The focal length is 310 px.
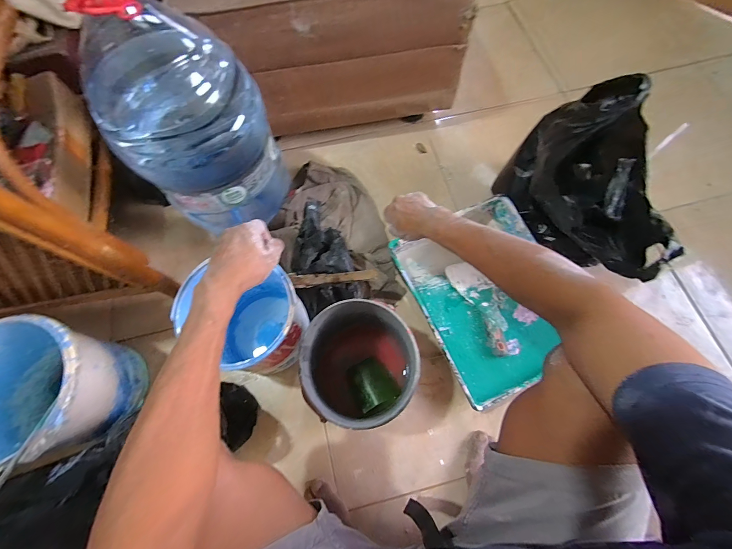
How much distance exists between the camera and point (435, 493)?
1.815ft

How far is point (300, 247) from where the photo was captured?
2.026 ft

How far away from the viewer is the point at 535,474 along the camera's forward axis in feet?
1.010

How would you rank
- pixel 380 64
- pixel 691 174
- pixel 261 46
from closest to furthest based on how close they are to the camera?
pixel 261 46, pixel 380 64, pixel 691 174

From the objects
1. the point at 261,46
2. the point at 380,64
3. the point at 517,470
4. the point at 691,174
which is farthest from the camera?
the point at 691,174

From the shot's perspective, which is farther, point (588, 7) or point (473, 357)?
point (588, 7)

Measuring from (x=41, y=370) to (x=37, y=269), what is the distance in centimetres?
25.9

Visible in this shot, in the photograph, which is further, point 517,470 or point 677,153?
point 677,153

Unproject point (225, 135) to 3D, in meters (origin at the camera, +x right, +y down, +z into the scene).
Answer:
(-0.222, -0.221, 0.499)

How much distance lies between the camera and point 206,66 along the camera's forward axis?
17.47 inches

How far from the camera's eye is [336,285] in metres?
0.604

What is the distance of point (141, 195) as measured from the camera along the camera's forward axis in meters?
0.745

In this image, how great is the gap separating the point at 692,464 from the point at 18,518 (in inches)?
26.78

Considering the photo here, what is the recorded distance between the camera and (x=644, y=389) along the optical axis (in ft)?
0.730

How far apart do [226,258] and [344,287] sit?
28.4 cm

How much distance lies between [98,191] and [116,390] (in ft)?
1.234

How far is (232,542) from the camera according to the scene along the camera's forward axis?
265 mm

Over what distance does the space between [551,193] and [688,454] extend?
0.468m

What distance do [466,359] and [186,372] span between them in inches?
19.46

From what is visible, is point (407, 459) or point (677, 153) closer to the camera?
point (407, 459)

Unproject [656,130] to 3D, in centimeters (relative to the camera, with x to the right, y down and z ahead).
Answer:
(94.9, -47.2, 102.9)

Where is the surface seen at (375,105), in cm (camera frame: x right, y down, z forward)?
(2.3, -39.5, 73.7)

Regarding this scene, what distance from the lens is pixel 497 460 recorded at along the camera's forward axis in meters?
0.344
